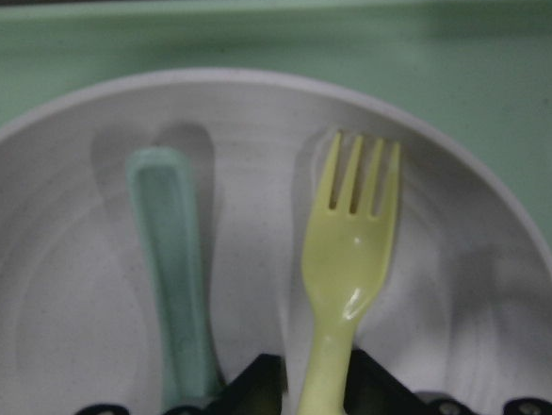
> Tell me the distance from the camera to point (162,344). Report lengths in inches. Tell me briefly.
Close to 5.5 inches.
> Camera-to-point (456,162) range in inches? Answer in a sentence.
Point (456,162) sits about 4.5 inches away.
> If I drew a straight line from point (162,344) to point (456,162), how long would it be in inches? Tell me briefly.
Around 4.1 inches, point to point.
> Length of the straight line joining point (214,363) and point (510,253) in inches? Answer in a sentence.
It comes to 3.8 inches.
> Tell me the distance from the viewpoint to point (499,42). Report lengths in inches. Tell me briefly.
4.8 inches.
